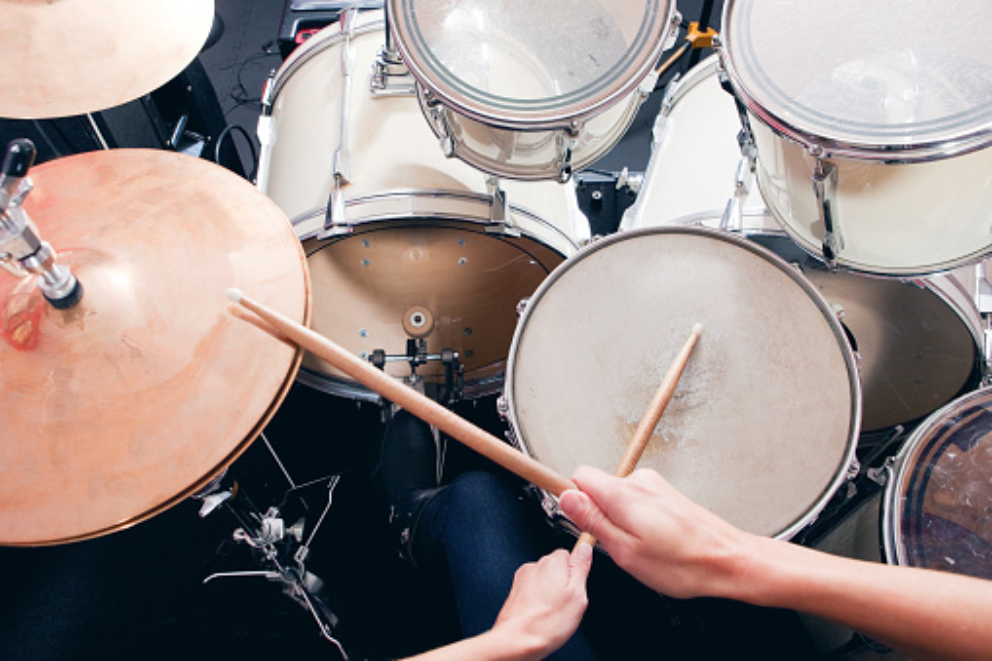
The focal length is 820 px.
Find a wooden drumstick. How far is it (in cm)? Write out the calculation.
Position in the image: (408, 398)
Edge pixels: (228, 293), (572, 488)
Span in pixels = sqrt((572 - 228)^2 + (488 - 293)^2) = 395 px
Actual span: about 34.2 cm
Distance from the camera = focal length * actual span / span in pixels = 820 * 34.2 / 395 = 71.0 cm
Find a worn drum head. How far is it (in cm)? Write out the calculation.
Position in the image: (725, 392)
Edge pixels: (527, 311), (854, 435)
Span in pixels = sqrt((854 - 527)^2 + (435 - 311)^2) = 350 px
Actual span: about 36.0 cm
Distance from the camera = focal length * actual span / span in pixels = 820 * 36.0 / 350 = 84.3 cm
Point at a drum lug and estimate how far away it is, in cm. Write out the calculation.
Position in the image: (827, 207)
Edge pixels: (817, 147), (835, 268)
Span in pixels = sqrt((835 - 817)^2 + (268 - 147)^2) = 122 px
Actual span: about 12.3 cm
Distance from the camera = focal length * actual span / span in pixels = 820 * 12.3 / 122 = 82.7 cm
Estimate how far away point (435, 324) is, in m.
1.176
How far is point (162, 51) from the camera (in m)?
0.841
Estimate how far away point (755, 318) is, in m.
0.848
